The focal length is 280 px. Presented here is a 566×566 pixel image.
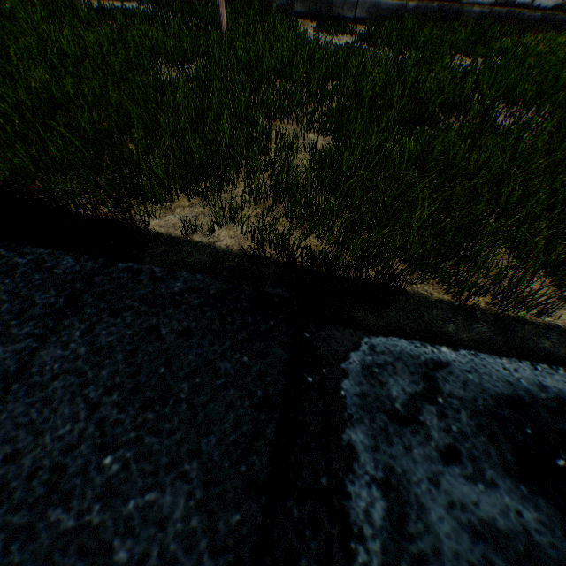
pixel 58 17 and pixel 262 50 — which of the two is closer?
pixel 262 50

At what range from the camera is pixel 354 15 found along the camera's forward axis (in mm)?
11195

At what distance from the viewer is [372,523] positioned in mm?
1693

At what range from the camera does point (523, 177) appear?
426cm

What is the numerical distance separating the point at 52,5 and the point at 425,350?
16.0 meters

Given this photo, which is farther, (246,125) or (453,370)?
(246,125)

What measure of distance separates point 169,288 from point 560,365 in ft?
12.3

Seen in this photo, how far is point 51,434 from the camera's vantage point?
1.77m

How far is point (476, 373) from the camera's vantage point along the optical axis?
2.57 m

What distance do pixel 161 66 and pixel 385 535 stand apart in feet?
31.6

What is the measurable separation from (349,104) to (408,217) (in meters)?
3.88

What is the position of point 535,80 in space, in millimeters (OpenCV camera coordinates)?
(6740, -5418, 7555)

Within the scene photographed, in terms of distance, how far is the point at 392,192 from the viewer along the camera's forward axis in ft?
13.6

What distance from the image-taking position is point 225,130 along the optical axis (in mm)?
4852

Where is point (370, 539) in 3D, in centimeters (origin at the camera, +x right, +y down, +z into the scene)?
(51, 149, 164)

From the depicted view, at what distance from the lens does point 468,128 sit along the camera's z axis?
5887 mm

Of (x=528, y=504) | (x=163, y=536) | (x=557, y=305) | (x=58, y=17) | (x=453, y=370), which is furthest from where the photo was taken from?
(x=58, y=17)

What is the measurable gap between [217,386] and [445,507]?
1.65 m

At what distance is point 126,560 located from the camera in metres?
1.44

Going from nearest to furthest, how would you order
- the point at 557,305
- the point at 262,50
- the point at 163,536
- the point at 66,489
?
1. the point at 163,536
2. the point at 66,489
3. the point at 557,305
4. the point at 262,50

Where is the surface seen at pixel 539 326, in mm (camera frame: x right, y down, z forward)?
(2880, 492, 3184)

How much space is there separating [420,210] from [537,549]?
325 cm

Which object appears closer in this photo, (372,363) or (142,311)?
(142,311)
